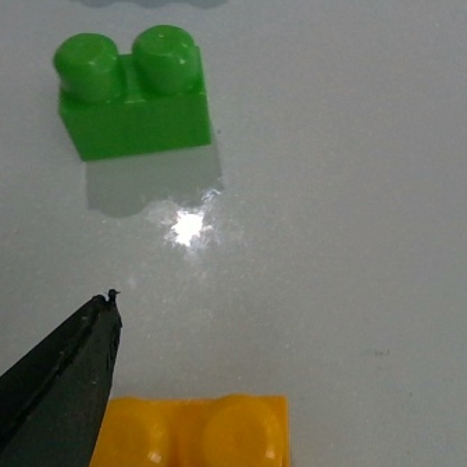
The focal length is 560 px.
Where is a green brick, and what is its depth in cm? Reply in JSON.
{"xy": [136, 102], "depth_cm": 24.0}
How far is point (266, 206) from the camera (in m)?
0.261
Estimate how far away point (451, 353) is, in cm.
22.5
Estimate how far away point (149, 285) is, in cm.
23.7
